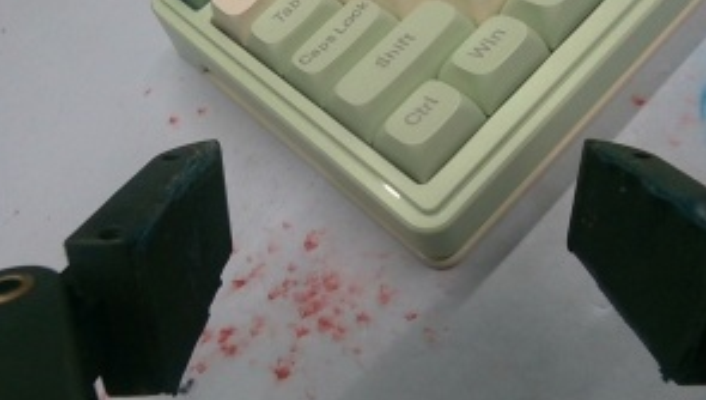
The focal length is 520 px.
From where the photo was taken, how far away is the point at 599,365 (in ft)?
0.36

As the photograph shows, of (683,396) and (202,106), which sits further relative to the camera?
(202,106)

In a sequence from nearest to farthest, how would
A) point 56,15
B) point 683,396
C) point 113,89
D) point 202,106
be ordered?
point 683,396
point 202,106
point 113,89
point 56,15

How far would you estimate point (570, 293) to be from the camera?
0.12 m

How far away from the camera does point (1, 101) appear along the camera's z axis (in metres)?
0.24

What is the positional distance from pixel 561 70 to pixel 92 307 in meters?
0.11

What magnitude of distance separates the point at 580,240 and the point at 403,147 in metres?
0.04

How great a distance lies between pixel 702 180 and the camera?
11.9 centimetres

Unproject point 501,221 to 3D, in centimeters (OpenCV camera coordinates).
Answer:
(3.9, 0.6, 13.2)

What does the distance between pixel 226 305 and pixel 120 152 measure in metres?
0.08

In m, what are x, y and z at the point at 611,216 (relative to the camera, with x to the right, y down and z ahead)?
(0.046, 0.003, 0.091)

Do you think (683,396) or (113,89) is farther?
(113,89)

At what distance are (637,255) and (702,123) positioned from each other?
0.06m

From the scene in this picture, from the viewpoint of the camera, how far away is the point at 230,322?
147 mm

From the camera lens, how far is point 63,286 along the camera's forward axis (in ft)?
0.24

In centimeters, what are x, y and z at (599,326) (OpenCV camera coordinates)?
(5.6, 2.9, 11.3)

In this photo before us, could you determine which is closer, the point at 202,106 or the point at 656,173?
the point at 656,173

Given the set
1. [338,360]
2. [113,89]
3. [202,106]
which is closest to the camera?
[338,360]

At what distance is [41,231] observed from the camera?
0.19m

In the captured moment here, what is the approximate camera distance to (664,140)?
0.13 m

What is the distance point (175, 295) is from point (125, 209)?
0.051ft

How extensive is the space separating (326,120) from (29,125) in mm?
159

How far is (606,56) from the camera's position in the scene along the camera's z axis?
0.398ft
